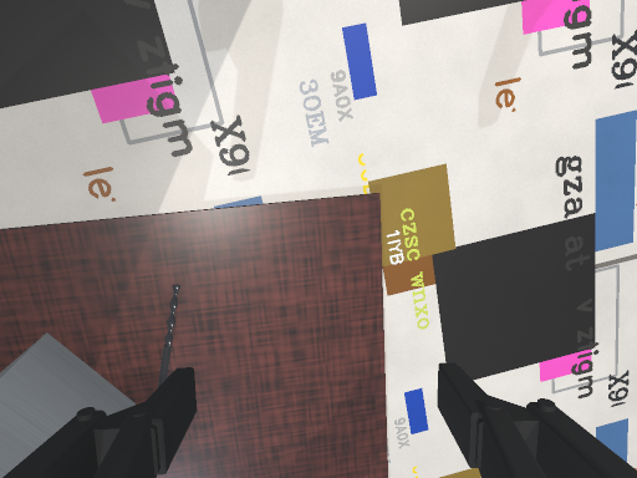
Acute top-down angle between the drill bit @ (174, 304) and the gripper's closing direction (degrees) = 77°
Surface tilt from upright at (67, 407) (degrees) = 0°
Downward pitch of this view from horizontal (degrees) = 72°
